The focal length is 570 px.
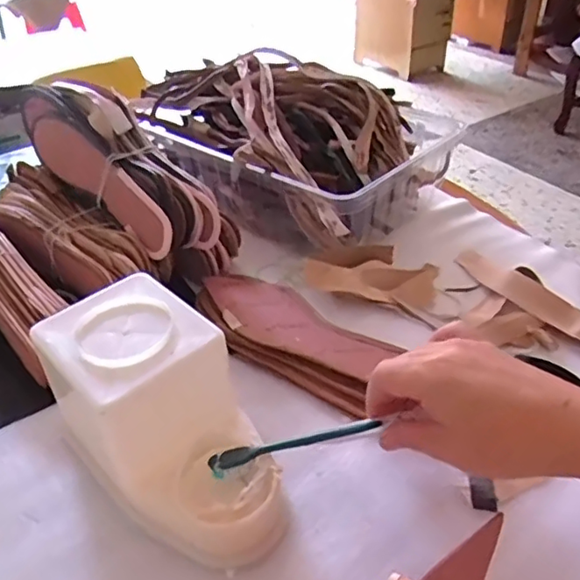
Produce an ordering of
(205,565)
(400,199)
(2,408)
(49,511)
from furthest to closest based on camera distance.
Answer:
(400,199) → (2,408) → (49,511) → (205,565)

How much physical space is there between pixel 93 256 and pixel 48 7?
1.725 metres

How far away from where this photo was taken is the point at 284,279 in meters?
0.613

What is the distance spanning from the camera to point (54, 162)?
24.66 inches

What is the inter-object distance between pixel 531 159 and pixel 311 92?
5.823 ft

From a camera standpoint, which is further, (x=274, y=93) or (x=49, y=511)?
(x=274, y=93)

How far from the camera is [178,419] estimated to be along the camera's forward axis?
0.376 metres

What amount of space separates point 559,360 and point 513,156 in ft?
6.257

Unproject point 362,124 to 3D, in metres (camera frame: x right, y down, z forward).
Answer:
(0.087, -0.200, 0.684)

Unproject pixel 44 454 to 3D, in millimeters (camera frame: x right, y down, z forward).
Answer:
(-192, 128, 441)

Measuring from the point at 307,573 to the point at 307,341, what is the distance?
194 millimetres

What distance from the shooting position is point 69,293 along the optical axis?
1.980ft

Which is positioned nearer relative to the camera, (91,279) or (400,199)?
(91,279)

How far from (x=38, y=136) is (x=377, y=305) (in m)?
0.417

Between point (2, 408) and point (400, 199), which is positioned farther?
point (400, 199)

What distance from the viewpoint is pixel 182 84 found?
2.625 feet

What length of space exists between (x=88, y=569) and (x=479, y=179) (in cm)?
195.4

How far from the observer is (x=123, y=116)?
60.0 cm

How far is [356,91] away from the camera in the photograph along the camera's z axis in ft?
2.257

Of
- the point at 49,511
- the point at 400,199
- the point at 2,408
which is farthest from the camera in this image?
the point at 400,199

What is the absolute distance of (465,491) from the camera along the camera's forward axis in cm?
40.3

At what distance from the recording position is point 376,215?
64.8 cm

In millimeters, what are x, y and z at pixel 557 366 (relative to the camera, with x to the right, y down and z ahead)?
(239, 68, 505)
